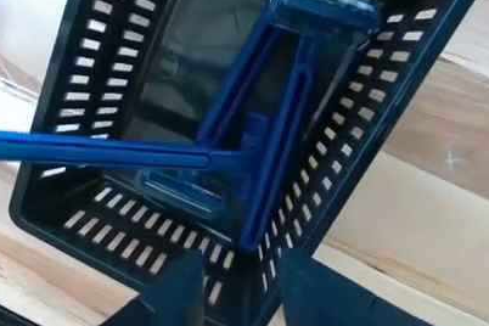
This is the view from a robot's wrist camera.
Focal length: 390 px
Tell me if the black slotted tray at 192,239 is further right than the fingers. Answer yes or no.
no

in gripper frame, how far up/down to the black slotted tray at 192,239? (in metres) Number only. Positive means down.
0.031

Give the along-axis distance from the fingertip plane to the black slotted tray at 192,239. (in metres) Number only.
0.074

